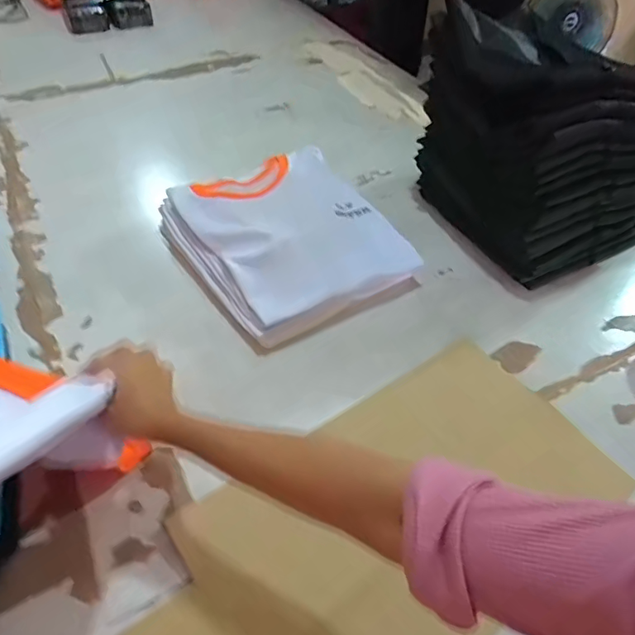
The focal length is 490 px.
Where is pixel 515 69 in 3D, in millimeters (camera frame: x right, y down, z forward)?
(295, -368, 735)

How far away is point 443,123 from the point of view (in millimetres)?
799

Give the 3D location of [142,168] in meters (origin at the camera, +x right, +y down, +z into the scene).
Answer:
(-0.413, -0.353, 1.192)

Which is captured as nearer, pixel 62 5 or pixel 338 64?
pixel 338 64

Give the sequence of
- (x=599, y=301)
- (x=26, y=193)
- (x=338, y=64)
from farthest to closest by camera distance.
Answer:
(x=338, y=64), (x=26, y=193), (x=599, y=301)

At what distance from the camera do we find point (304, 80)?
1.258 meters

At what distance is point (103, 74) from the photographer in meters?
1.304

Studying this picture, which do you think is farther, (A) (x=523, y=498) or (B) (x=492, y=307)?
(B) (x=492, y=307)

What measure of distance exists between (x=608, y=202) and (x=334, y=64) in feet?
2.828

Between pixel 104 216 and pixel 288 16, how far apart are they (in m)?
0.964

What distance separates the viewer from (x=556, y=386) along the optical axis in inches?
25.09

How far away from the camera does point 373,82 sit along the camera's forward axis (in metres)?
1.257

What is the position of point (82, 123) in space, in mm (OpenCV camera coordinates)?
(-529, -437, 1141)

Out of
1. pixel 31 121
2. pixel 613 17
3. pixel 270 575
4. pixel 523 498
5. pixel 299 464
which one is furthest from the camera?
pixel 613 17

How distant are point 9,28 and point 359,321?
4.853ft

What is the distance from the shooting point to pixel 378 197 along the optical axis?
0.964m

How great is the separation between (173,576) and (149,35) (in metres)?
1.516

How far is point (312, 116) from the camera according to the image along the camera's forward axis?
117.5 cm

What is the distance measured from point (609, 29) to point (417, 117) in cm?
161.9

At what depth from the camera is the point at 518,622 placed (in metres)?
0.251

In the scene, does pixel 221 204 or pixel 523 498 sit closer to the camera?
pixel 523 498

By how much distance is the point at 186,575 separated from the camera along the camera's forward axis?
473 millimetres

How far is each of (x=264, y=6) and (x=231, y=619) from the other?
1.836 meters
